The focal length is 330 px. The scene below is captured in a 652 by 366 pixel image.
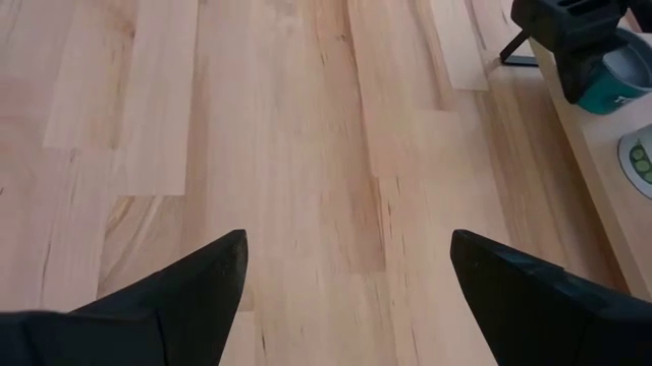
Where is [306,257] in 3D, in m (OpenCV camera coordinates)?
(-0.012, 0.051, 0.229)

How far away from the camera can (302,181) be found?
0.25 meters

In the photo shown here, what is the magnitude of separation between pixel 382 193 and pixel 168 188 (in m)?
0.16

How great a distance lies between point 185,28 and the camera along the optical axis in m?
0.28

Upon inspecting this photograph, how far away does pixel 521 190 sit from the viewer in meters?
0.29

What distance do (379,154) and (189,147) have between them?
0.479 ft

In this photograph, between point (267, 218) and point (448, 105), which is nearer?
point (267, 218)

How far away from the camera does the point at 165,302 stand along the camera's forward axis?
62 millimetres

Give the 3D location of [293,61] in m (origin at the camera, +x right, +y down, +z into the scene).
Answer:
(-0.026, -0.107, 0.287)

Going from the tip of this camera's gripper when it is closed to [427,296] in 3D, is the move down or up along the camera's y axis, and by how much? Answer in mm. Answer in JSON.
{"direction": "down", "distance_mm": 62}

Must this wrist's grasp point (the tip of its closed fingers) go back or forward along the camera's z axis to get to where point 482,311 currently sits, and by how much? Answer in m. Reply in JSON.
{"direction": "back", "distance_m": 0.018}

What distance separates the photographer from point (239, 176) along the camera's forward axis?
0.789 feet

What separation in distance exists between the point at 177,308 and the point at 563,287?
7.8cm

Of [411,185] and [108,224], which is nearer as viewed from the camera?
[108,224]

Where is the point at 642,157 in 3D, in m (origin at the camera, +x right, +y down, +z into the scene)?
(0.240, -0.021, 0.247)

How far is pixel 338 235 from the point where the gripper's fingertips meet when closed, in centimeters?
13.2

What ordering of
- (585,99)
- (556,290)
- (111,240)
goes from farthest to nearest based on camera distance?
(585,99)
(111,240)
(556,290)

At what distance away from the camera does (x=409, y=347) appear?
222 millimetres

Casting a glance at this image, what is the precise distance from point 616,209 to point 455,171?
115 millimetres

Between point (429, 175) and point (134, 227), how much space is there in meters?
0.22

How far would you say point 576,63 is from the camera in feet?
0.82

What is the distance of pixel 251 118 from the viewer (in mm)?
259

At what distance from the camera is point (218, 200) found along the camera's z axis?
0.23 metres

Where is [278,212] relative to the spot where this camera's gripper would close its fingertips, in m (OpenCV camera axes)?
(-0.043, 0.002, 0.127)

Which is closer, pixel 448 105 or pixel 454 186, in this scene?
pixel 454 186

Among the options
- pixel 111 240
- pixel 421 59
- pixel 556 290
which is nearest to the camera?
pixel 556 290

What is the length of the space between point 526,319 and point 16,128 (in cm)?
29.9
